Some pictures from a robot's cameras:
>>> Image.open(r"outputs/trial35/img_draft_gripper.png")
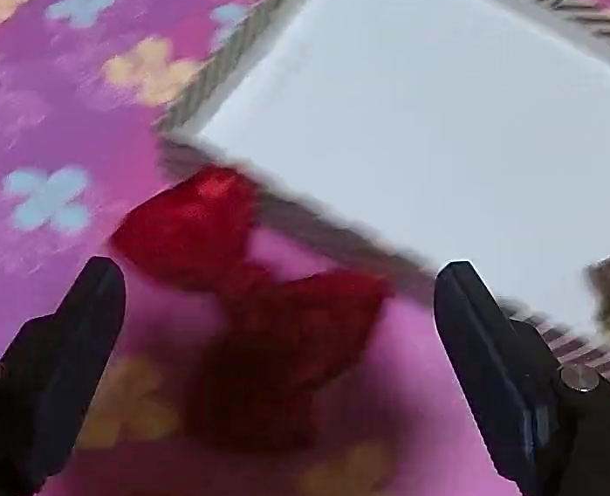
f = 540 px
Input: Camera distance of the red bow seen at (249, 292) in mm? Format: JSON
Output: {"result_mm": 190}
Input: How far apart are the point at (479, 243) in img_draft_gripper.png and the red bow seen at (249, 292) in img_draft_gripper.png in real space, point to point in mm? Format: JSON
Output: {"result_mm": 111}
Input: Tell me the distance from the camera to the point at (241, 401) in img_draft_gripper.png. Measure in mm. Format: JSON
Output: {"result_mm": 194}
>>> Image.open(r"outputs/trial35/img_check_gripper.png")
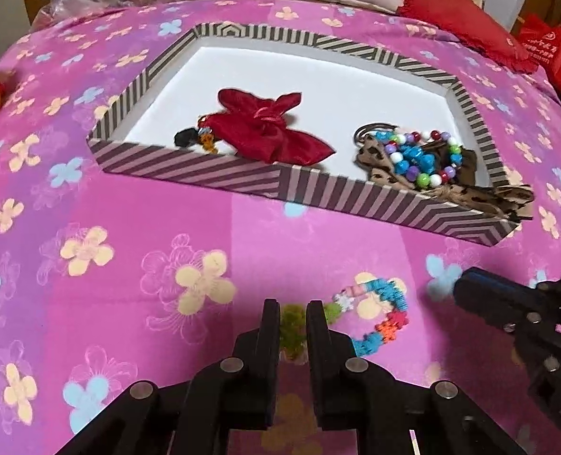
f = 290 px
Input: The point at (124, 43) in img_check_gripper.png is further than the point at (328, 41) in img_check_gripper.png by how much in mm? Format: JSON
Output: {"result_mm": 54}
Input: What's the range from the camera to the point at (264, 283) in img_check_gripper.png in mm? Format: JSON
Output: {"result_mm": 169}
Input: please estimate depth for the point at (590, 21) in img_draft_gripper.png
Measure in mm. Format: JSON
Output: {"result_mm": 292}
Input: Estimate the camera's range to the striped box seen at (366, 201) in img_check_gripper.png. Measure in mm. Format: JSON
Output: {"result_mm": 181}
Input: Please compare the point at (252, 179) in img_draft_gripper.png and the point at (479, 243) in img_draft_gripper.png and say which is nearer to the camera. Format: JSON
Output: {"result": "point at (252, 179) in img_draft_gripper.png"}
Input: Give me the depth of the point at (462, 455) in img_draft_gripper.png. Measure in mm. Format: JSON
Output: {"result_mm": 197}
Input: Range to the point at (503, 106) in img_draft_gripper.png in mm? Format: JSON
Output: {"result_mm": 278}
